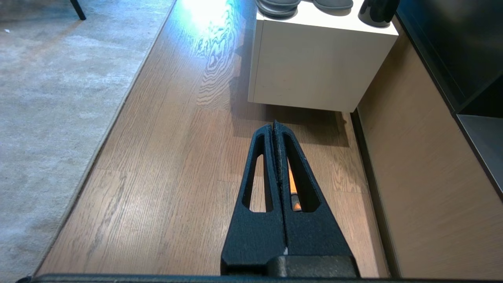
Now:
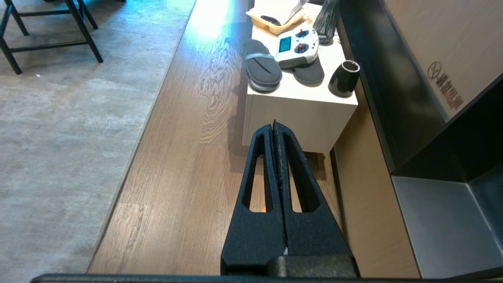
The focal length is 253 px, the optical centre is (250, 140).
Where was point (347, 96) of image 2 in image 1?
[383, 26]
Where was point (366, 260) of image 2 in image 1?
[413, 234]
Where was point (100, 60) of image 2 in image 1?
[83, 18]
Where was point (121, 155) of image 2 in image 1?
[102, 116]
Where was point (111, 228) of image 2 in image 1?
[84, 199]
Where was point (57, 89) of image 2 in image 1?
[28, 45]
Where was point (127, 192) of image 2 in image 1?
[106, 157]
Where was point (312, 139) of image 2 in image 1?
[335, 91]
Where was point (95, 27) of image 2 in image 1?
out of view
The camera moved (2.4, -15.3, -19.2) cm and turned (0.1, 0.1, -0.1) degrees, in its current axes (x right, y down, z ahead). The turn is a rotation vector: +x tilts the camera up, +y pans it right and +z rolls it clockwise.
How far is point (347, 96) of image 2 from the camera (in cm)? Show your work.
Same point in image 1: (383, 26)
Lens distortion: small
Corrected for the turn = (383, 26) rotated by (-0.1, -0.1, 0.1) degrees = (383, 27)
Disparity in y = 27 - 96 = -69 px
Pixels from centre = 27 - 140 = -113 px
Depth = (focal length · move down - pixels from centre · move ahead) / disparity = (253 · (-15.3) - (-113) · (-19.2)) / (-69) = (-3870.9 - 2169.6) / (-69) = -6040.5 / (-69) = 87.5 cm
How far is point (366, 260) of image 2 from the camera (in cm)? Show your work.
Same point in image 1: (413, 234)
Lens distortion: small
Corrected for the turn = (413, 234) rotated by (-0.1, -0.1, 0.1) degrees = (412, 235)
Disparity in x = 412 - 366 = 46 px
Pixels from centre = 412 - 250 = 162 px
Depth = (focal length · move right - pixels from centre · move ahead) / disparity = (253 · 2.4 - 162 · (-19.2)) / 46 = (607.2 - (-3110.4)) / 46 = 3717.6 / 46 = 80.8 cm
